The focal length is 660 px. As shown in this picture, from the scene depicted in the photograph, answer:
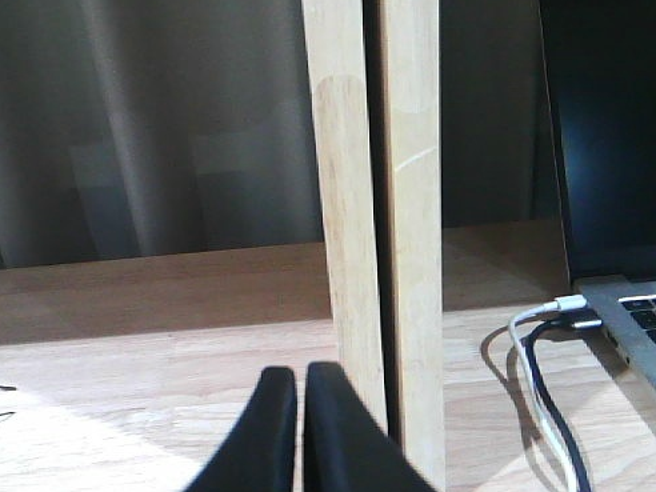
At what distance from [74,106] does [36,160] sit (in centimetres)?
6.5

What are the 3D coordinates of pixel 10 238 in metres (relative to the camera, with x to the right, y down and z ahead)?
(-0.304, -0.008, 0.622)

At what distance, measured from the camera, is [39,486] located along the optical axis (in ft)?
1.085

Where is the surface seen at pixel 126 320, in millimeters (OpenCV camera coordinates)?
(-146, 54, 473)

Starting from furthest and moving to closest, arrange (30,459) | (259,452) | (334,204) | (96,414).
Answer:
(96,414)
(30,459)
(334,204)
(259,452)

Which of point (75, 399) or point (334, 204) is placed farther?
point (75, 399)

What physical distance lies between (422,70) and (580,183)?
273 mm

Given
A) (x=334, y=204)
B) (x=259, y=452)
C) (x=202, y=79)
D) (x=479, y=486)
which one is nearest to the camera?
(x=259, y=452)

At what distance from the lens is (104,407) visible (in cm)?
38.4

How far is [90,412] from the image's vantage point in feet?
1.245

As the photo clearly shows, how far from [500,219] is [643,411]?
1.001ft

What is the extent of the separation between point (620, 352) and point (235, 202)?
0.387 metres

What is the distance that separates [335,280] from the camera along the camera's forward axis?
0.244 m

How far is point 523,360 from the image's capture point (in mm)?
373

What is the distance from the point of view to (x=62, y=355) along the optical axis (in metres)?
0.438

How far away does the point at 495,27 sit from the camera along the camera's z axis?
1.840 ft

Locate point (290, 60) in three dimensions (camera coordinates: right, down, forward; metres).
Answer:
(-0.034, -0.168, 0.595)

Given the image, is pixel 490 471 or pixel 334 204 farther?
pixel 490 471

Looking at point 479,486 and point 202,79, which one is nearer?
point 479,486

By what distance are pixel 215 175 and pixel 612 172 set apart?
355 millimetres

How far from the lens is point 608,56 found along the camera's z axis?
452 mm

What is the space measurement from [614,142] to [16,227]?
0.521m

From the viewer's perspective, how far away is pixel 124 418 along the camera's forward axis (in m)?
0.373
